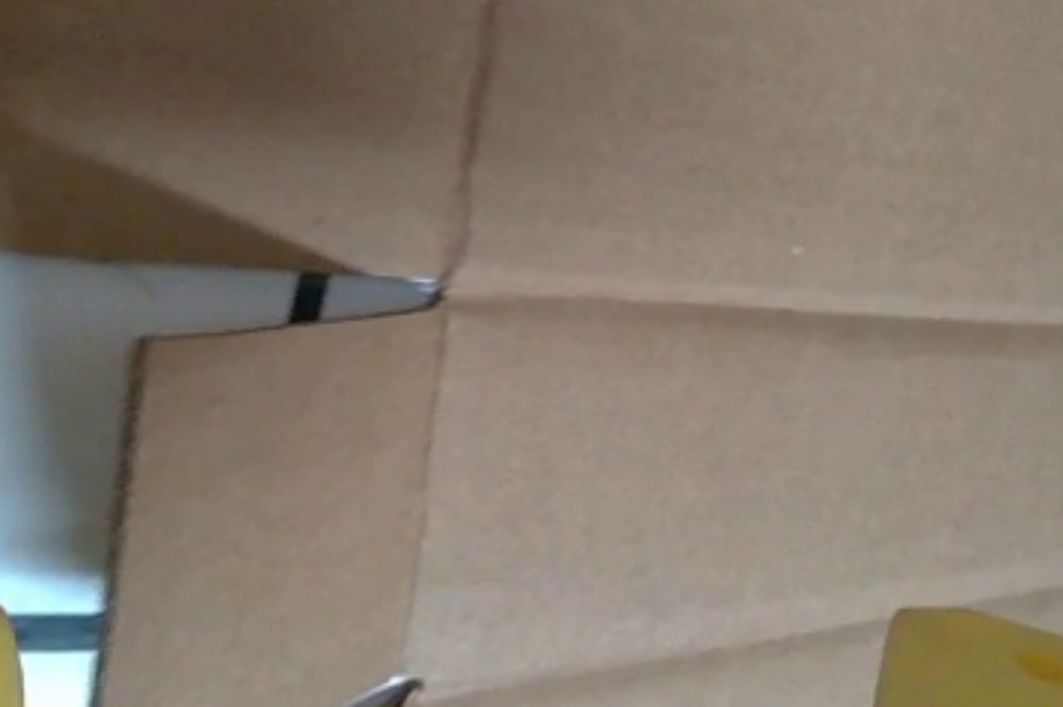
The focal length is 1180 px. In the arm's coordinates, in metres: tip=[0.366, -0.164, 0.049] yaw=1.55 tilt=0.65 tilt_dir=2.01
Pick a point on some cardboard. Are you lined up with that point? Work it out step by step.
Cardboard: pixel (823, 408)
Going straight down, the gripper lands at: (236, 496)
Error right in the image ~ 0.095 m
Error up in the image ~ -0.008 m (measured parallel to the ground, though from here the point appears above the landing spot)
Image right, in the arm's axes = (cos(yaw), sin(yaw)) = (cos(1.55), sin(1.55)) = (0.021, 1.000)
Image up, in the arm's axes = (-sin(yaw), cos(yaw)) = (-1.000, 0.021)
Move = error right * image right + error up * image up = 0.095 * (0.021, 1.000) + (-0.008) * (-1.000, 0.021) = (0.010, 0.095) m
New position = tip + move = (0.366, -0.164) + (0.010, 0.095) = (0.376, -0.069) m
Length of the move = sqrt(0.010**2 + 0.095**2) = 0.096 m
Lined up (within 0.02 m)? 0.096 >= 0.02, so no
